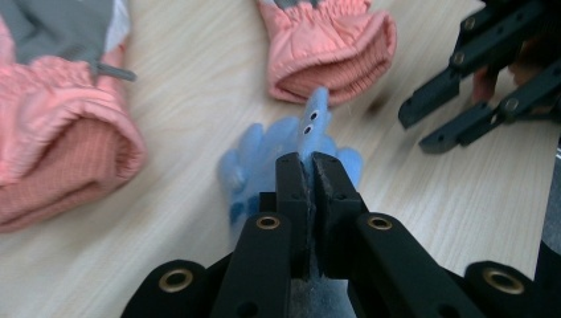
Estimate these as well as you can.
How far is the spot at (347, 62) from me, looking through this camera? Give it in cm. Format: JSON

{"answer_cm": 18.8}

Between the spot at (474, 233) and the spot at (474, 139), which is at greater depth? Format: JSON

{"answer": "spot at (474, 233)"}

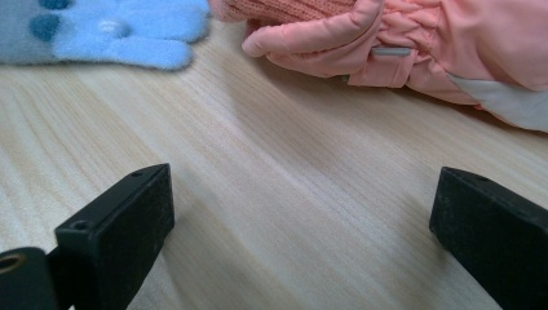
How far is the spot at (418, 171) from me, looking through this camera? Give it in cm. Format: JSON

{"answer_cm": 10.8}

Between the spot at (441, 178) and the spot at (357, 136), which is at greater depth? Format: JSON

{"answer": "spot at (357, 136)"}

